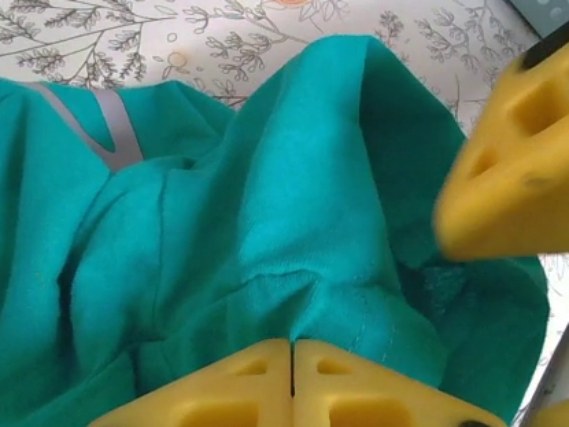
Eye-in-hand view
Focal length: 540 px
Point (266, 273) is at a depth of 97 millimeters.
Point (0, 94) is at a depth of 140 millimeters.
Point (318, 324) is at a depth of 93 millimeters.
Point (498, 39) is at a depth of 376 millimeters.
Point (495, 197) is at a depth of 97 millimeters.
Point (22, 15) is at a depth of 234 millimeters.
